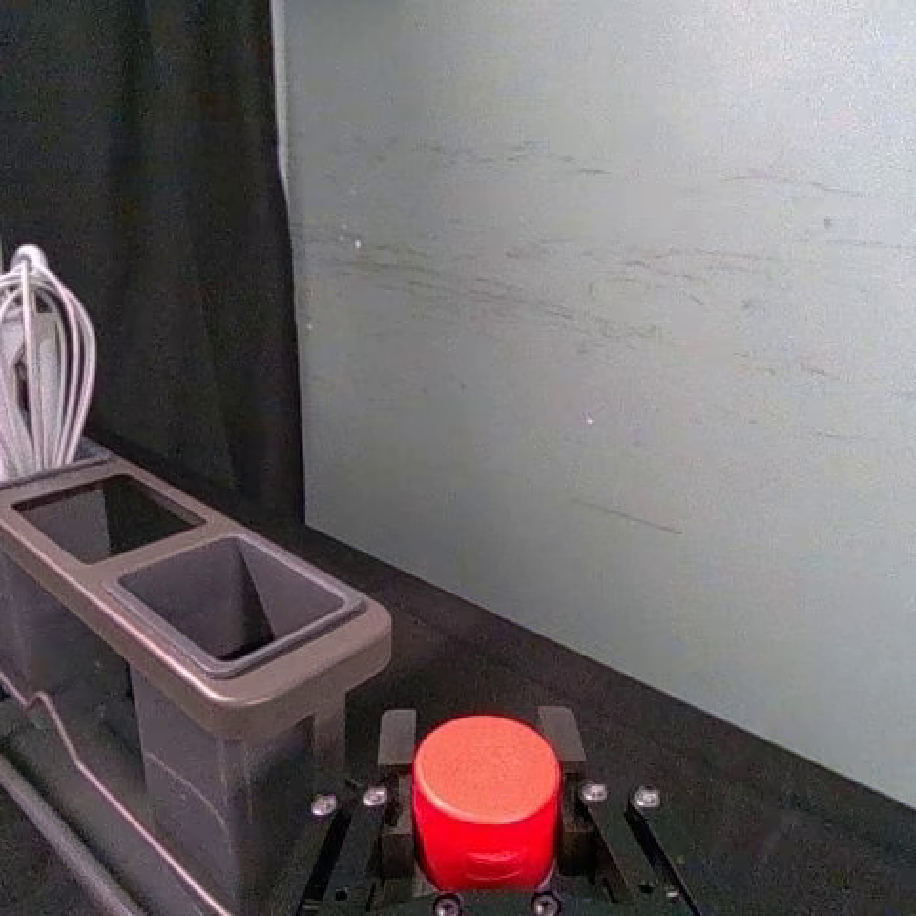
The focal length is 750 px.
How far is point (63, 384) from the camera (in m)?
0.310
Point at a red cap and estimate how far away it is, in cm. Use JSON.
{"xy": [485, 787], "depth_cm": 13.1}
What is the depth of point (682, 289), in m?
0.661
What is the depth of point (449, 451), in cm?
88.4
